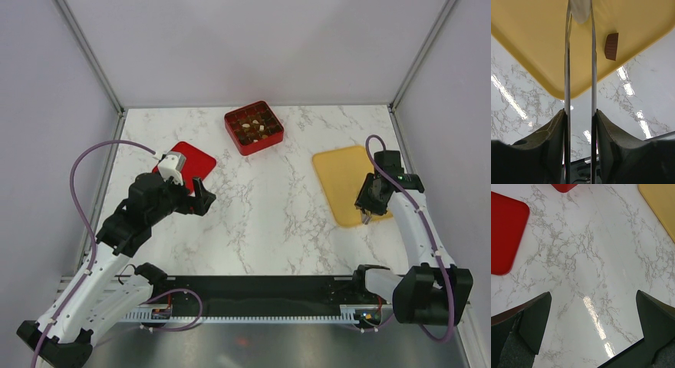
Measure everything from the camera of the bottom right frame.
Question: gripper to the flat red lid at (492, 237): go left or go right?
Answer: That's left.

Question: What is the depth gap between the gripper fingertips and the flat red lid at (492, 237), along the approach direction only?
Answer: 0.195 metres forward.

